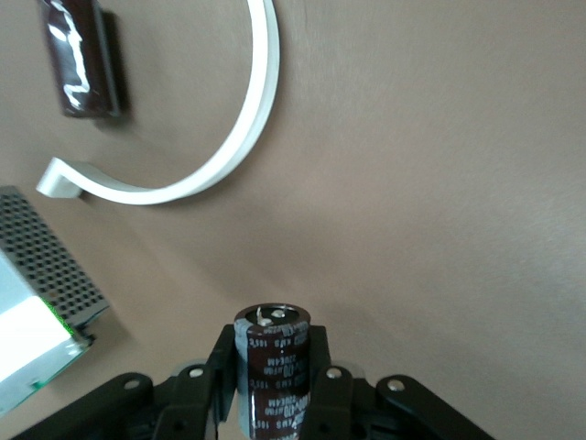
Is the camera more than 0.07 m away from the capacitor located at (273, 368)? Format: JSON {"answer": true}
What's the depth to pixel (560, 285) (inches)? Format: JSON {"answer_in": 7.3}
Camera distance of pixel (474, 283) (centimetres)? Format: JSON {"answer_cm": 19.3}
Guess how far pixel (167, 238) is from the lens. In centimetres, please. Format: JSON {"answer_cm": 22.7}
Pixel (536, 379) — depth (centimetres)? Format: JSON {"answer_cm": 19.8}
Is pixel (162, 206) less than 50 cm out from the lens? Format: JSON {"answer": true}
